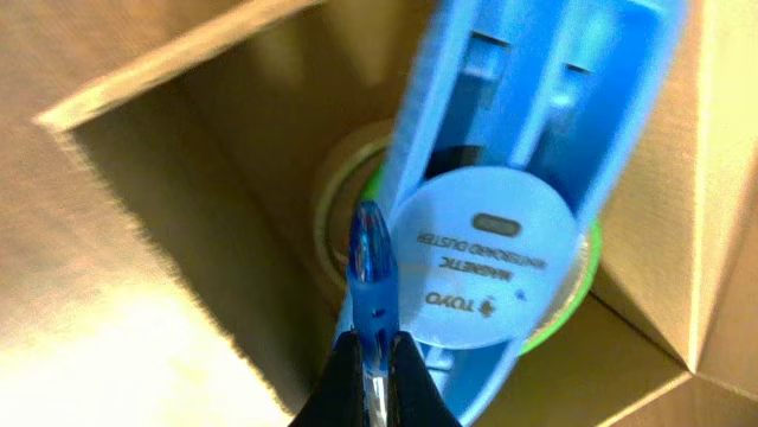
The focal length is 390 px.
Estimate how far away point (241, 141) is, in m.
0.17
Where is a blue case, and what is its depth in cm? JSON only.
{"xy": [540, 71], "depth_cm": 9.1}
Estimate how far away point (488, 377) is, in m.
0.13
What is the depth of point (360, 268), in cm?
8.0
